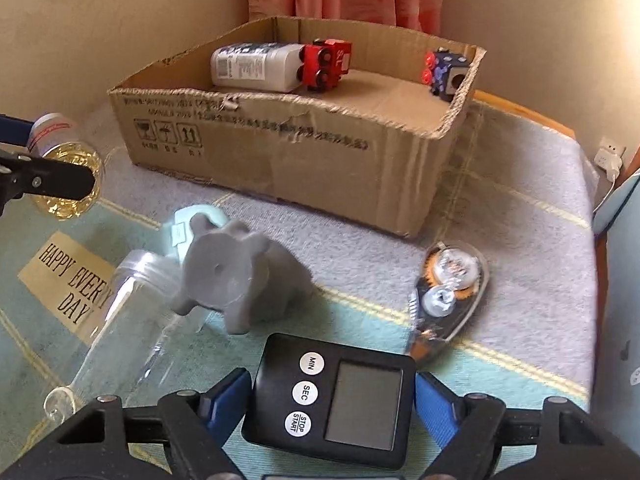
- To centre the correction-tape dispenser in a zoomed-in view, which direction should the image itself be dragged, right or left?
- Left.
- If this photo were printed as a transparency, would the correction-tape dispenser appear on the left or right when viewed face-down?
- Left.
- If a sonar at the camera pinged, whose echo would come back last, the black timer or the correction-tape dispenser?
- The correction-tape dispenser.
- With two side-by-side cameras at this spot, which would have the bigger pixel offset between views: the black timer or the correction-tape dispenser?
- The black timer.
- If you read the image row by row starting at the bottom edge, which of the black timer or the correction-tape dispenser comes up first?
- The black timer.
